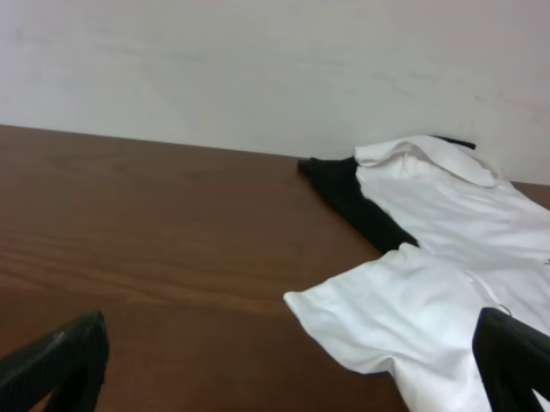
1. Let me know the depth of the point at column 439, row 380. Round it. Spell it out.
Twenty-six centimetres
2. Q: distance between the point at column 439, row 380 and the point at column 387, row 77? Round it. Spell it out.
Forty-two centimetres
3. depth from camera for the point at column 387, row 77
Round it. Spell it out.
Fifty-four centimetres
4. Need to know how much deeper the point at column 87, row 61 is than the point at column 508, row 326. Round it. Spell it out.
Forty-nine centimetres
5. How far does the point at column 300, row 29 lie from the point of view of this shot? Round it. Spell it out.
Fifty-two centimetres
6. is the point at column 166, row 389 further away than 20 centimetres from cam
Yes
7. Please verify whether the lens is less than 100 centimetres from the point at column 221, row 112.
Yes
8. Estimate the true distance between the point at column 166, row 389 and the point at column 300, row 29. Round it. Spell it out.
Forty-seven centimetres
